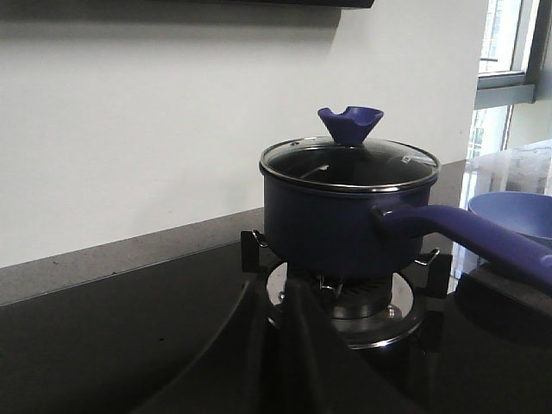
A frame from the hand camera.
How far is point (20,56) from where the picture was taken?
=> Around 0.450 m
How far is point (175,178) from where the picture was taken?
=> Around 0.588 m
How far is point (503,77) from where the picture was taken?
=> Around 1.513 m
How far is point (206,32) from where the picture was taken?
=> Around 0.552 m
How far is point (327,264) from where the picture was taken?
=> Around 0.364 m
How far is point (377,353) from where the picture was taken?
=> Around 0.365 m
